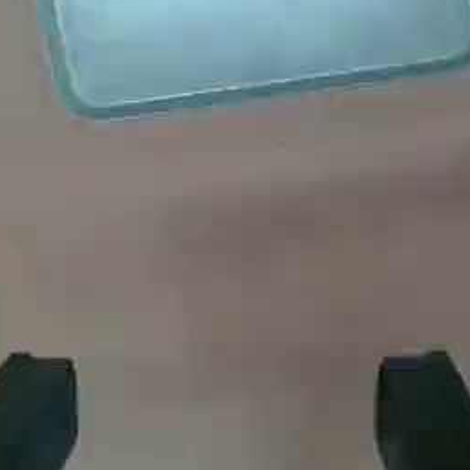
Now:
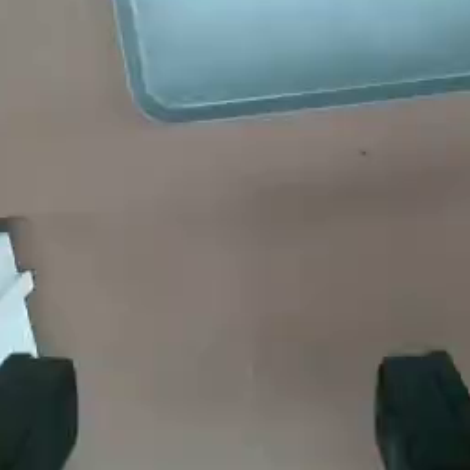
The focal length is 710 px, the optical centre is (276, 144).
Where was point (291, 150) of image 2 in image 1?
[212, 144]
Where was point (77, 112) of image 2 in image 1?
[4, 113]
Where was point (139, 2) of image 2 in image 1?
[62, 6]
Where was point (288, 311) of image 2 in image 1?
[214, 300]
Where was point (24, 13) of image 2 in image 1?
out of view
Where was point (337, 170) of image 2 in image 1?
[255, 162]
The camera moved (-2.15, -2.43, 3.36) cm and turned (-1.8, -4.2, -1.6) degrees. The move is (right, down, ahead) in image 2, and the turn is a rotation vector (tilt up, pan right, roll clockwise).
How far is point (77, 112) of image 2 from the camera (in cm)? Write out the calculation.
Same point in image 1: (4, 113)
Lens distortion: small
With the camera's turn undone = (4, 113) rotated by (1.8, 4.2, 1.6) degrees = (63, 85)
Shift in y = 85 - 112 = -27 px
Pixels from centre = 85 - 144 = -59 px
Depth = (focal length · move down - pixels from centre · move ahead) / shift = (710 · (-2.43) - (-59) · 3.36) / (-27) = (-1725.3 - (-198.24)) / (-27) = -1527.06 / (-27) = 56.6 cm
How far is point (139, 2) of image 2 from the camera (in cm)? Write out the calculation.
Same point in image 1: (62, 6)
Lens distortion: small
With the camera's turn undone = (62, 6) rotated by (1.8, 4.2, 1.6) degrees = (121, -20)
Shift in y = -20 - 2 = -22 px
Pixels from centre = -20 - 144 = -164 px
Depth = (focal length · move down - pixels from centre · move ahead) / shift = (710 · (-2.43) - (-164) · 3.36) / (-22) = (-1725.3 - (-551.04)) / (-22) = -1174.26 / (-22) = 53.4 cm
